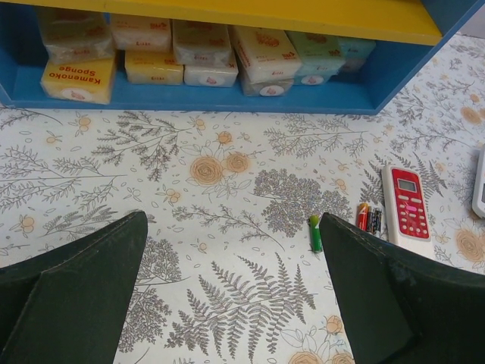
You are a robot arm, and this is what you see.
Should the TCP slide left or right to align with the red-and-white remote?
right

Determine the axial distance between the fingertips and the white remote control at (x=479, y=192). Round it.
7 in

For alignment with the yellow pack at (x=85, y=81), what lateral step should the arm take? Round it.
left: 7 in

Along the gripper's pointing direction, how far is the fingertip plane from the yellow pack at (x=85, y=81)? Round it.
9 in

